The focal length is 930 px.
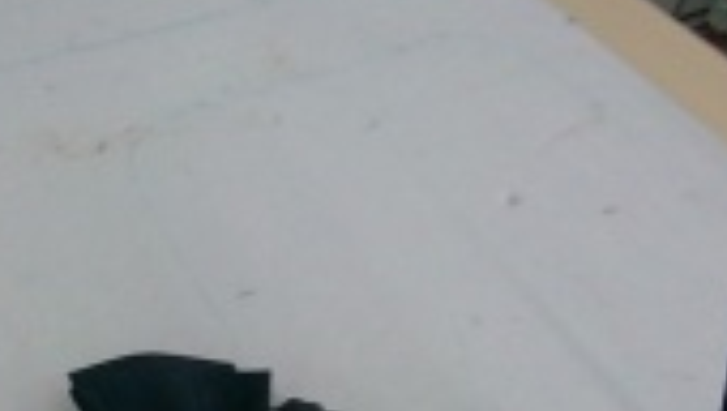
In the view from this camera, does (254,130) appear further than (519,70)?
No

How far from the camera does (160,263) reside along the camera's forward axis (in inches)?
11.37

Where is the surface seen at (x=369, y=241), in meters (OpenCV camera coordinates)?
(0.001, 0.012, 0.308)

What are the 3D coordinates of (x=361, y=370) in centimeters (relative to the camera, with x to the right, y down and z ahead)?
(-0.1, 4.8, 26.8)

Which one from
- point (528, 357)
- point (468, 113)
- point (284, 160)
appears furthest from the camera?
point (468, 113)

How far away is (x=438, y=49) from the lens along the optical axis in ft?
1.298

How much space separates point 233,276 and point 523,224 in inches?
3.97

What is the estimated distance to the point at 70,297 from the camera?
0.274 meters

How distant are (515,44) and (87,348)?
22.7cm

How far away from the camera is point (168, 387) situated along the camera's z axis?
234mm

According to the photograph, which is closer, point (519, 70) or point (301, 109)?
point (301, 109)

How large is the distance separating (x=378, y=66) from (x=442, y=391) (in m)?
0.160

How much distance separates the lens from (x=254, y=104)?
1.166ft

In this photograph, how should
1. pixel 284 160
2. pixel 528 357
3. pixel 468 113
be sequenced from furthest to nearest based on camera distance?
pixel 468 113, pixel 284 160, pixel 528 357

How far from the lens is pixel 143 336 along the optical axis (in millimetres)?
267

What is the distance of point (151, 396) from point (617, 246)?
0.547ft

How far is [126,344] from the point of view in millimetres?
263

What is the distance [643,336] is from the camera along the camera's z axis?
0.957 ft

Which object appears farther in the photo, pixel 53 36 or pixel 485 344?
pixel 53 36

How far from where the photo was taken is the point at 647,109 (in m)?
0.380

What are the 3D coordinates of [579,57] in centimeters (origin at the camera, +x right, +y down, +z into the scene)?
(8.6, -5.8, 40.1)

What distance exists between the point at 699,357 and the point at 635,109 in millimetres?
123

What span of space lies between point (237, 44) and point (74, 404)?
0.603 feet
